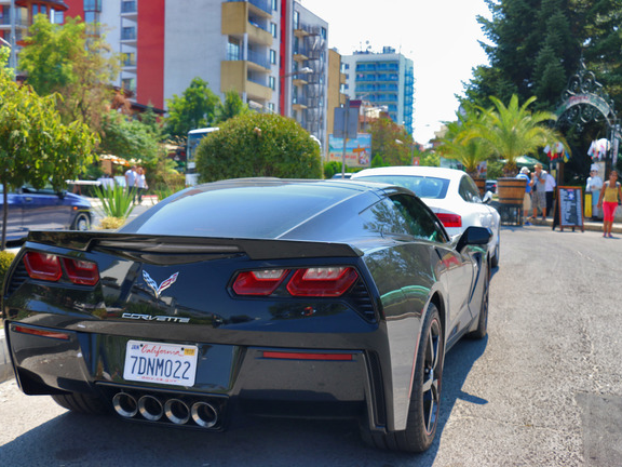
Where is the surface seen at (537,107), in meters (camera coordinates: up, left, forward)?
(6.35, -11.41, 34.14)

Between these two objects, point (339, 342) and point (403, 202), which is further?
point (403, 202)

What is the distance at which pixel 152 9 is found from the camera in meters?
66.1

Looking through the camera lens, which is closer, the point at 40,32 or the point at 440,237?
the point at 440,237

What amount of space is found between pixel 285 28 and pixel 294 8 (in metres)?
3.46

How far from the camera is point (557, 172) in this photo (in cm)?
2853

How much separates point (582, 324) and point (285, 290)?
491 cm

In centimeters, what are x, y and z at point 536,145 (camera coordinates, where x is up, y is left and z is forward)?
(365, -933, 2804)

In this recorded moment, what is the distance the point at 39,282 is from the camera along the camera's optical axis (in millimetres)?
3175

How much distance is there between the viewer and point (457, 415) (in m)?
4.02

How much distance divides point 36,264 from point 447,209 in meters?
5.84

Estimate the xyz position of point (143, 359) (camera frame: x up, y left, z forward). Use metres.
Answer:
(-0.53, 0.71, 2.90)

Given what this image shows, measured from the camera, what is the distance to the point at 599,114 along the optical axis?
3200cm

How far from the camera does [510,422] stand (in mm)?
3916

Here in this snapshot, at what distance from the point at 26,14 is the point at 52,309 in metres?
75.9

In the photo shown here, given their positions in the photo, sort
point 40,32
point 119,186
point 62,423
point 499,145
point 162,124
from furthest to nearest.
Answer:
point 162,124, point 40,32, point 499,145, point 119,186, point 62,423

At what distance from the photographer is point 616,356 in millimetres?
5516

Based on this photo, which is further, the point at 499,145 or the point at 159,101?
the point at 159,101

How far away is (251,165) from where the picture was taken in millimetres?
13098

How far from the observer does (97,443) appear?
11.3 ft

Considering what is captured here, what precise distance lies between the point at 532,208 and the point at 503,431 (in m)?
22.1

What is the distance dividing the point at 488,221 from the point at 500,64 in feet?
101

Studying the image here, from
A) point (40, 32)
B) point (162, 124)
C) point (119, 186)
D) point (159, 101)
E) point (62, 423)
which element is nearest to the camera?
point (62, 423)
